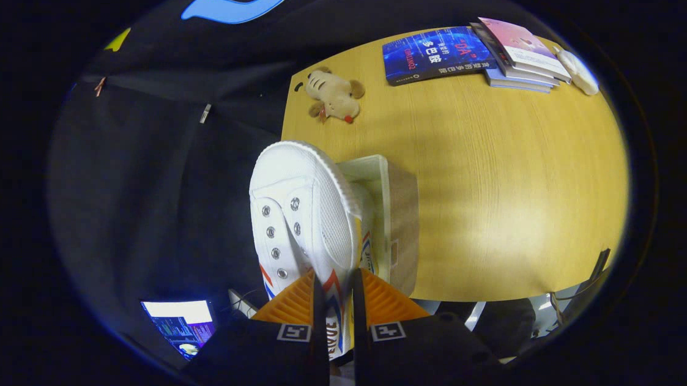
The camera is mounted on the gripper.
Is it more than 30 centimetres from the camera to the spot at pixel column 401, row 153?
Yes.
How far is the spot at pixel column 343, row 76 from where the picture was taken (cm)? Don't use digits.
Fifty-four centimetres.
I need to know which is nearer the camera, the spot at pixel column 451, row 260 or the spot at pixel column 405, row 322.
The spot at pixel column 405, row 322.
